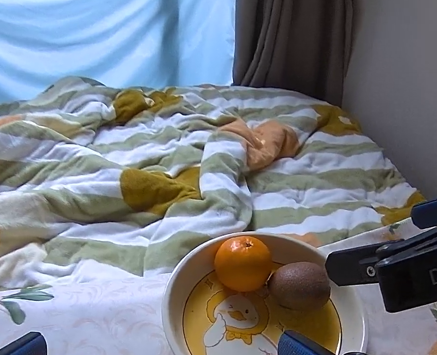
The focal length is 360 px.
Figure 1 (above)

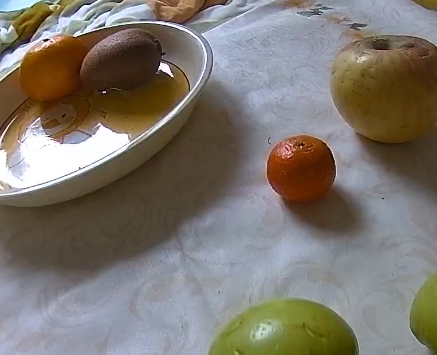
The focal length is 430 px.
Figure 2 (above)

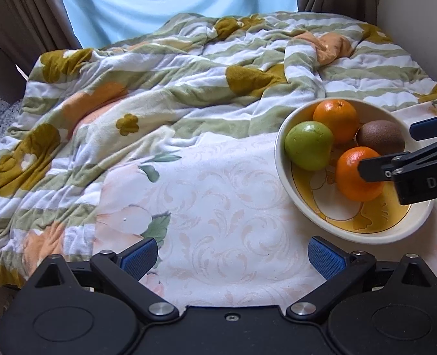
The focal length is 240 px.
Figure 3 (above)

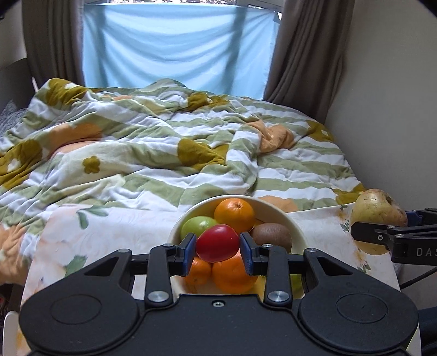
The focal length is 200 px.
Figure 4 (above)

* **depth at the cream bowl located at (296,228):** 27.9 centimeters.
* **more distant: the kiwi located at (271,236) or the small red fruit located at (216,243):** The kiwi.
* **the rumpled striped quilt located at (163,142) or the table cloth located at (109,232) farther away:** The rumpled striped quilt.
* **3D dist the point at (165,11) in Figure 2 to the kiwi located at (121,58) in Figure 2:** 58.1 centimeters.
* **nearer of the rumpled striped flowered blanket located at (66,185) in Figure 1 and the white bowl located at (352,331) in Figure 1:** The white bowl.
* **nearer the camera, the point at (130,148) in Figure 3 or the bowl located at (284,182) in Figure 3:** The bowl located at (284,182) in Figure 3.
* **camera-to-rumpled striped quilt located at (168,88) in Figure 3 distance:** 62.1 centimeters.
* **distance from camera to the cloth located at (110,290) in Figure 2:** 19.9 centimeters.
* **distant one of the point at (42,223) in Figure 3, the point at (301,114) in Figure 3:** The point at (42,223) in Figure 3.
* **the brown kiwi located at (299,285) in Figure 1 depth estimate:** 31.9 centimeters.
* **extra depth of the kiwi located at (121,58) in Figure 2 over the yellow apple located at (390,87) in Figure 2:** 7.9 centimeters.
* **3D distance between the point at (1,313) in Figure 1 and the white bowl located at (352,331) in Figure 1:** 35.1 centimeters.
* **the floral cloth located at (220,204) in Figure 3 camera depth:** 26.0 centimeters.
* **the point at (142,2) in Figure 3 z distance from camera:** 101.7 centimeters.
